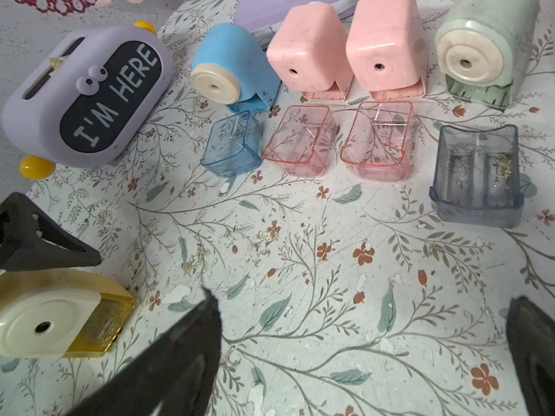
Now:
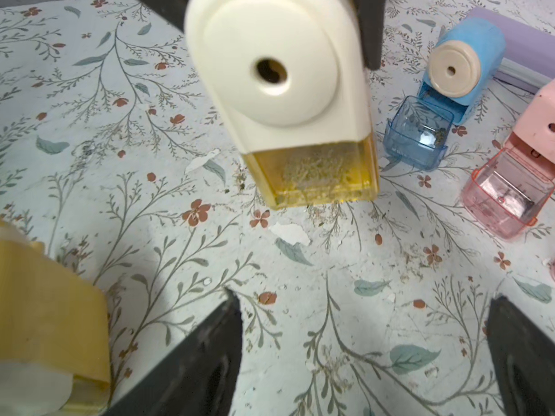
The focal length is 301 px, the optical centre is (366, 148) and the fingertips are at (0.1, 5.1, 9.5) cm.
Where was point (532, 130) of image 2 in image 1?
[290, 82]
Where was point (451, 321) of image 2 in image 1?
[295, 266]
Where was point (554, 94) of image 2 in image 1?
[273, 49]
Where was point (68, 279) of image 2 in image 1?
out of view
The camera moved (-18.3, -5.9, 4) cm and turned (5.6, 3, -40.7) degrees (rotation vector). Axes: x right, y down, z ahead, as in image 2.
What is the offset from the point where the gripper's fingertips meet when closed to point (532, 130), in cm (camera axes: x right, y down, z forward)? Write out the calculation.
Same point in image 1: (290, 82)
Lens distortion: small
With the camera's turn undone = (290, 82) rotated by (-5.6, -3, 40.7) degrees = (327, 71)
Shift in x = 327 - 532 = -205 px
Pixels from centre = 327 - 366 = -39 px
Depth = (focal length * move right - pixels from centre * move ahead) / shift = (301 * (-18.3) - (-39) * 4) / (-205) = (-5508.3 - (-156)) / (-205) = -5352.3 / (-205) = 26.1 cm
Right of the camera = (x - centre x) * depth / focal length = (532 - 366) * 26.1 / 301 = 14.4 cm
Down from the camera = (y - centre y) * depth / focal length = (130 - 148) * 26.1 / 301 = -1.6 cm
From the fingertips = (right, down, depth) - fingertips = (14.4, -1.6, 26.1) - (0.1, 5.1, 9.5) = (14.3, -6.7, 16.6) cm
Would closing now pinch that exact spot? no
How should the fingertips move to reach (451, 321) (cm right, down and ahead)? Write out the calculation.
Same point in image 1: (295, 266)
Lens distortion: small
With the camera's turn undone = (295, 266) rotated by (-5.6, -3, 40.7) degrees = (203, 216)
Shift in x = 203 - 451 = -248 px
Pixels from centre = 203 - 366 = -163 px
Depth = (focal length * move right - pixels from centre * move ahead) / shift = (301 * (-18.3) - (-163) * 4) / (-248) = (-5508.3 - (-652)) / (-248) = -4856.3 / (-248) = 19.6 cm
Right of the camera ~ 5.5 cm
Down from the camera ~ 10.5 cm
From the fingertips = (right, down, depth) - fingertips = (5.5, 10.5, 19.6) - (0.1, 5.1, 9.5) = (5.4, 5.4, 10.1) cm
Would closing now pinch that exact spot? no
